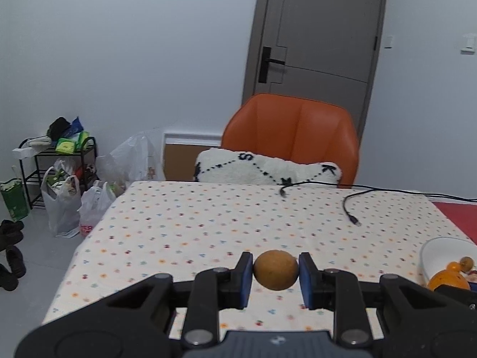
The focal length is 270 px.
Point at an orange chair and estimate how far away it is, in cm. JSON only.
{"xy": [291, 135], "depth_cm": 95.3}
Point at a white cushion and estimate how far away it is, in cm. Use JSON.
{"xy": [266, 169], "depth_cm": 85.2}
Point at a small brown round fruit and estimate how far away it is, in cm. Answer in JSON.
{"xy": [276, 270], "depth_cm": 13.0}
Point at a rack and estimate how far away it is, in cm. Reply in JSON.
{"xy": [83, 174], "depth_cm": 137.8}
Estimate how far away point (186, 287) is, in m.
0.097
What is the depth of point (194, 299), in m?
0.079
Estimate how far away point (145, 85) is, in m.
1.445
